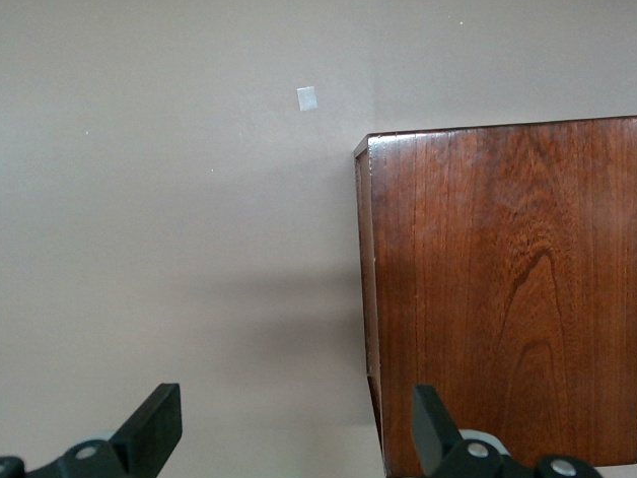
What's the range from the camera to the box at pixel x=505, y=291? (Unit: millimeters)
About 364 millimeters from the camera.
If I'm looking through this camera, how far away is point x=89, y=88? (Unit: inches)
Its depth is about 21.6 inches.
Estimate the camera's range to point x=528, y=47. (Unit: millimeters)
I'd estimate 529 millimeters.
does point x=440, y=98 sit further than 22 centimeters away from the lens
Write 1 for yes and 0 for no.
1
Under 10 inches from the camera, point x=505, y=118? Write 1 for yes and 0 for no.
0
